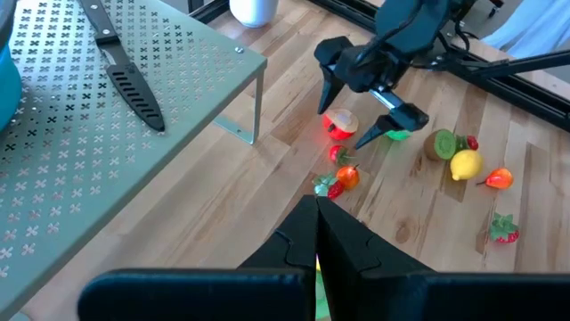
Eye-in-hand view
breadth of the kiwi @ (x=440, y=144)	4.9 centimetres
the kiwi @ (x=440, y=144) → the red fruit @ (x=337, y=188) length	19.4 centimetres
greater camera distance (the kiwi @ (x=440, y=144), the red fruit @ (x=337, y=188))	the kiwi
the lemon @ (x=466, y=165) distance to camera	42.9 centimetres
